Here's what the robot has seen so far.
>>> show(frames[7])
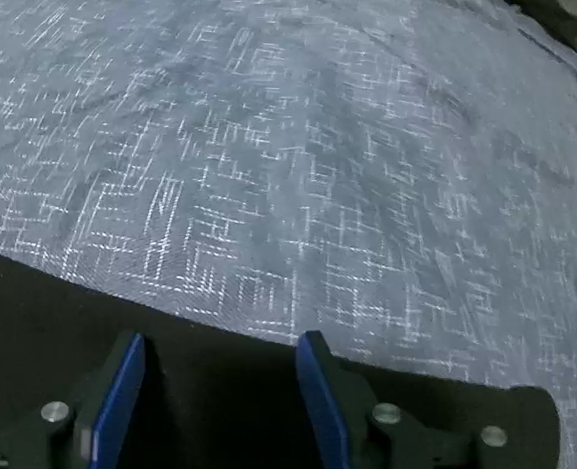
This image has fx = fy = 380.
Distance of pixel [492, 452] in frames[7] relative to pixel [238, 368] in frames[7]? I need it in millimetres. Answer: 87 mm
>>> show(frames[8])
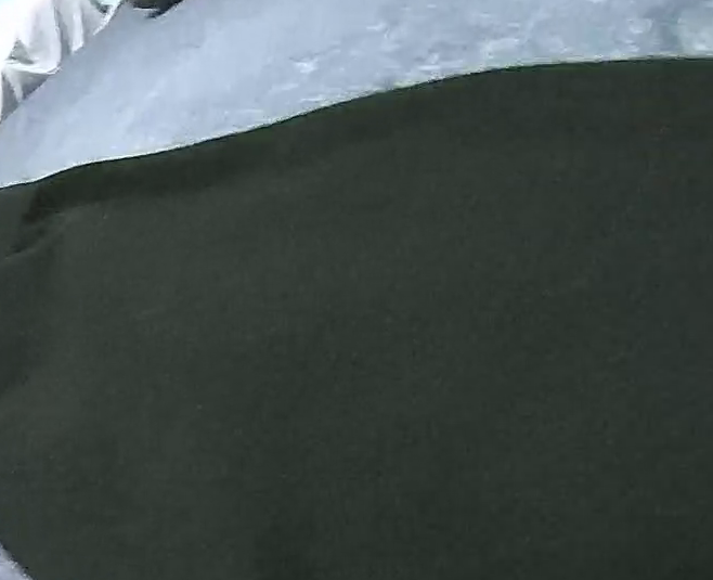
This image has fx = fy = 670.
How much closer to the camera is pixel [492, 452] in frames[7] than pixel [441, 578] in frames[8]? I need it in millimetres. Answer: 68 mm
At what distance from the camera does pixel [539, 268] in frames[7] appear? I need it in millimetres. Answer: 200 mm
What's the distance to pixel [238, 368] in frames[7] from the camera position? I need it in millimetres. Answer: 123 mm
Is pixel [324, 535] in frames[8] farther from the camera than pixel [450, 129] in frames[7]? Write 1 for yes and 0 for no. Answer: 0
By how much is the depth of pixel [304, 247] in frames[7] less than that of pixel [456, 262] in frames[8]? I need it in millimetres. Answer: 34 mm
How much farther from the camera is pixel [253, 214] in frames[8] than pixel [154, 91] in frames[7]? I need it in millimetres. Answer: 68 mm
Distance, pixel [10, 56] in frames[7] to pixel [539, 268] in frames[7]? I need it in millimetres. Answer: 385 mm
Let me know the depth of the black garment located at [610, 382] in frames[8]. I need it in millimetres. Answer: 147 mm
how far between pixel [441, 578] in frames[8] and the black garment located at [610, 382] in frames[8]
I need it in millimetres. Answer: 60 mm
